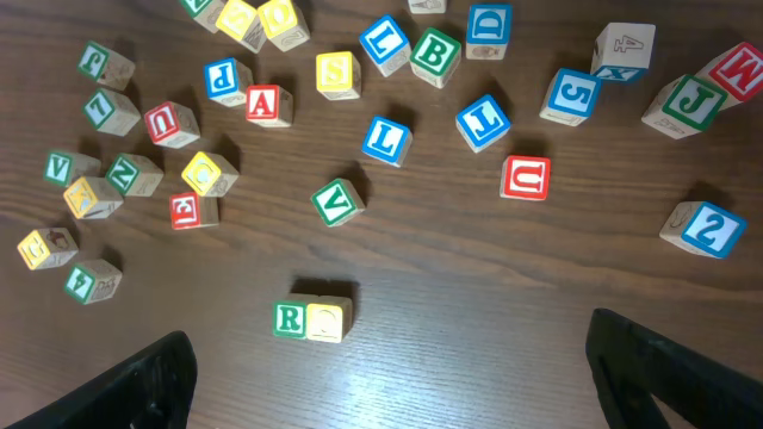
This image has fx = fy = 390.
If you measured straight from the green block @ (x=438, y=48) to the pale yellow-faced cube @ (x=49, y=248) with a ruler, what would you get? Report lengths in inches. 16.1
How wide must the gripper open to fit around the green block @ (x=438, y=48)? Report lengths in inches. 1.2
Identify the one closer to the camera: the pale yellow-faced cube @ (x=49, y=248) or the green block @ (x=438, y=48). green block
